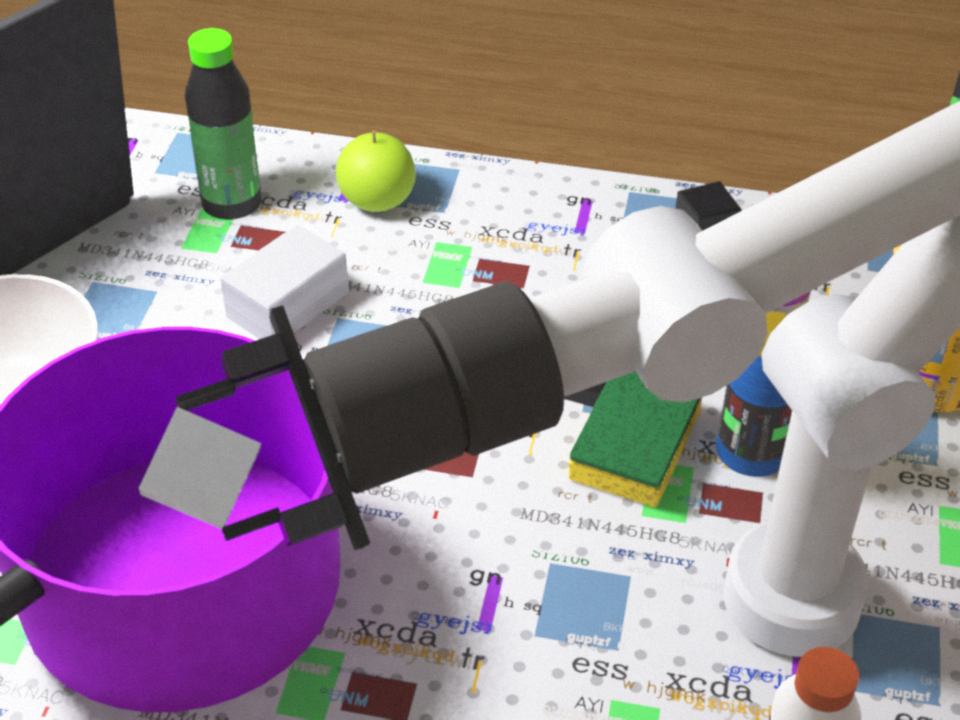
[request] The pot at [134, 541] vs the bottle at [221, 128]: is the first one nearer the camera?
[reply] Yes
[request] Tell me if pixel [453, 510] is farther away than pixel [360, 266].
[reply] No
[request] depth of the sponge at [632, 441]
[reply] 994 millimetres
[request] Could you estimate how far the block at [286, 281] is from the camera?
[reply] 1077 millimetres
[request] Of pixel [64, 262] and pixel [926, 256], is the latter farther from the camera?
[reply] No
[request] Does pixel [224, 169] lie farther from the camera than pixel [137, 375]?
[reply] Yes
